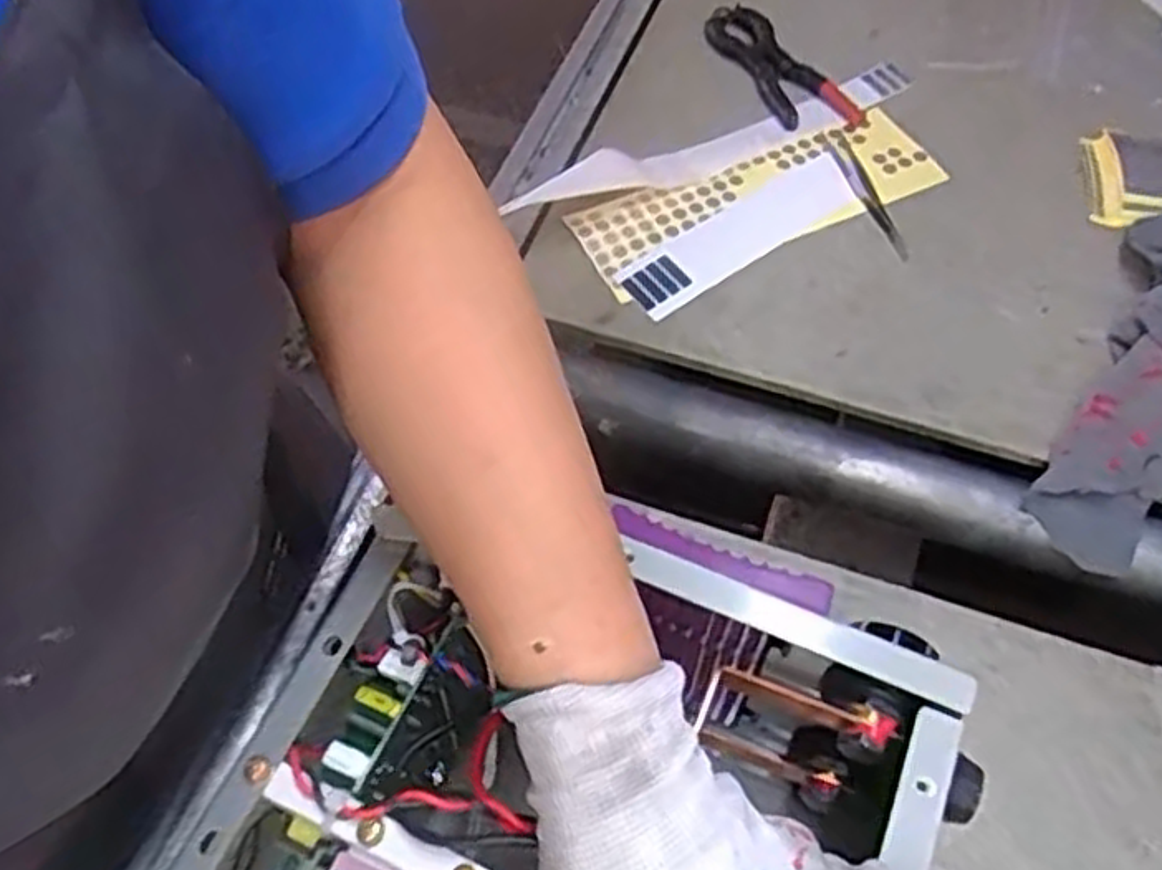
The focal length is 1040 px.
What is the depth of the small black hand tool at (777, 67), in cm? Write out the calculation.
Edges: (721, 6), (854, 127)
Real span parallel to the image plane: about 13.3 cm
Span in the image = sqrt((854 - 721)^2 + (127 - 6)^2) = 180 px
Distance from the camera = focal length * real span / span in the image = 1040 * 13.3 / 180 = 76.8 cm
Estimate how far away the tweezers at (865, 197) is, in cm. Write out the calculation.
Edges: (834, 138), (906, 259)
Real span parallel to the image plane: about 9.4 cm
Span in the image = sqrt((906 - 834)^2 + (259 - 138)^2) = 141 px
Distance from the camera = focal length * real span / span in the image = 1040 * 9.4 / 141 = 69.3 cm
